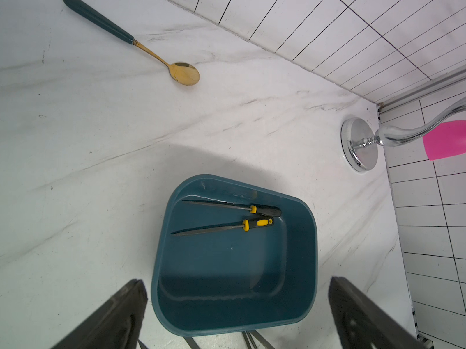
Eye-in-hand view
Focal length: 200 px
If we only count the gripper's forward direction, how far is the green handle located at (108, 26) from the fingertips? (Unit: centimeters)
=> 27.0 cm
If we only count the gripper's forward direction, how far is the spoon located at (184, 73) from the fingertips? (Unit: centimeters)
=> 29.4 cm
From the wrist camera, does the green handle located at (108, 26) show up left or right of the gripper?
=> left
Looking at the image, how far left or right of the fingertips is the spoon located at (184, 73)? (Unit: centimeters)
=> left 7.6 cm
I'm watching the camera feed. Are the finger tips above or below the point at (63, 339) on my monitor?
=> above
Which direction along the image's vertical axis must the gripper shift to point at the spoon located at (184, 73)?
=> up
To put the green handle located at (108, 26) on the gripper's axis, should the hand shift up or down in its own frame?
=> up
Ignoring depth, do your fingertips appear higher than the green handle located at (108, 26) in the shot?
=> no
